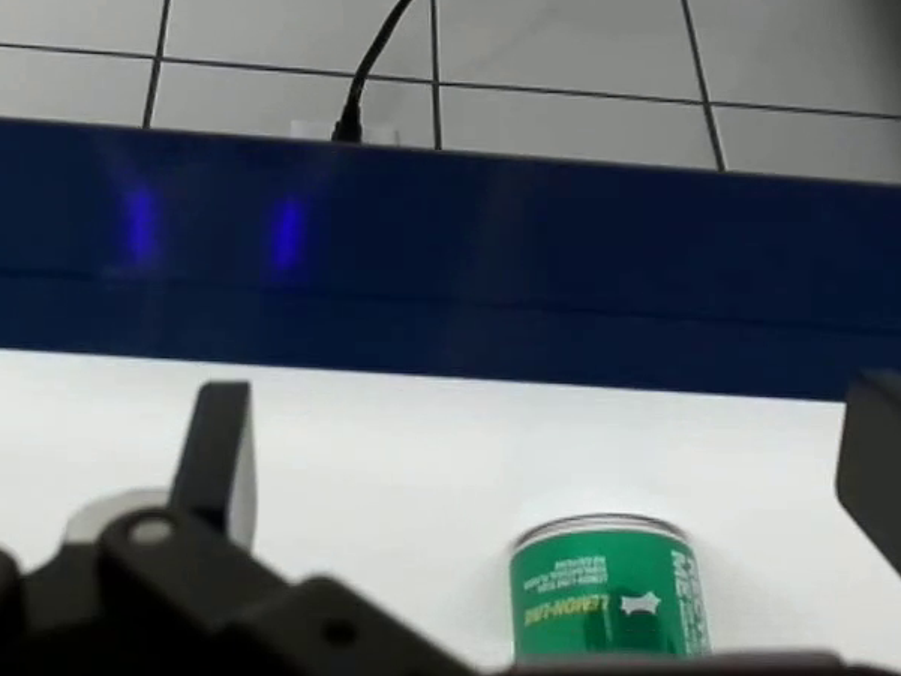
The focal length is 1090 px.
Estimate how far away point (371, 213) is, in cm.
29.1
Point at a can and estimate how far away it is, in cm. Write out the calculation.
Location: (604, 591)
Opposite edges: (510, 590), (700, 583)
Size in pixels = sqrt((700 - 510)^2 + (590 - 583)^2) = 190 px
Real size ≈ 5.8 cm
Depth = focal length * real size / size in pixels = 1090 * 5.8 / 190 = 33.3 cm
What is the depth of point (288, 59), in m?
0.797
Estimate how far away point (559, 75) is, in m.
0.815
